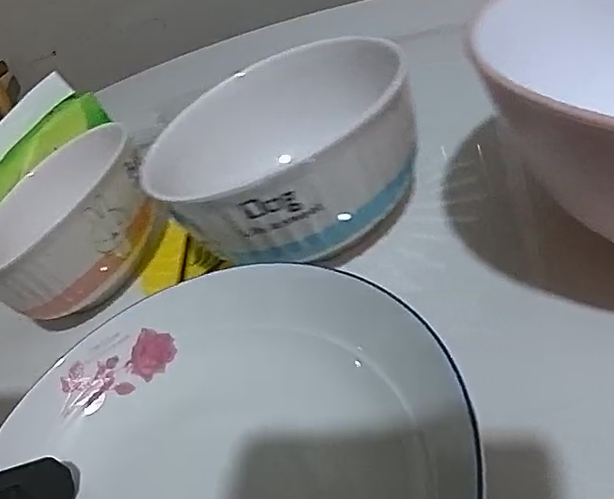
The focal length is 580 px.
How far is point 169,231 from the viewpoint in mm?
318

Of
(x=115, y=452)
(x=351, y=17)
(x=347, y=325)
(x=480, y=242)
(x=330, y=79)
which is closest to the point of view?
(x=347, y=325)

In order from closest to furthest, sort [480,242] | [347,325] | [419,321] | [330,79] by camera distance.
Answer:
1. [419,321]
2. [347,325]
3. [480,242]
4. [330,79]

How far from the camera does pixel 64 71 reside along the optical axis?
4.414 feet

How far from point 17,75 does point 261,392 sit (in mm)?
1544

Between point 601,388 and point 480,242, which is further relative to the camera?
point 480,242

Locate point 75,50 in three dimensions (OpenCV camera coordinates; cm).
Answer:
(-58.1, -50.8, 129.3)

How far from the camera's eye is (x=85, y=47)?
1.28 meters

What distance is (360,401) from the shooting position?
0.489 ft

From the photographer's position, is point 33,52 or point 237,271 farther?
point 33,52

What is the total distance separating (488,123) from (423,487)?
0.656 ft

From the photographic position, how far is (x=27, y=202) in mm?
327

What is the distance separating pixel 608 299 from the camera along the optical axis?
16.8 cm

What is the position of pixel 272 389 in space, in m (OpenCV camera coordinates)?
(-0.011, 0.041, 0.168)

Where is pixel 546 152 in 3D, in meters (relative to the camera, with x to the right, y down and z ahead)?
(0.058, -0.026, 0.134)

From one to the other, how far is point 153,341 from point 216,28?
111.5 centimetres

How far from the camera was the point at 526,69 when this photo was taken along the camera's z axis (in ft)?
0.57

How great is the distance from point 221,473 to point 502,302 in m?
0.11

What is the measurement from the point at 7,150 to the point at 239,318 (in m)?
0.35

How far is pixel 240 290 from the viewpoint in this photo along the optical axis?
0.18 m

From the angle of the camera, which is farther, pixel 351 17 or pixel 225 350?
pixel 351 17

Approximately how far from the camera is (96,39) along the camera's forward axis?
1.26 meters

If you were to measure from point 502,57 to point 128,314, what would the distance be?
0.15 m
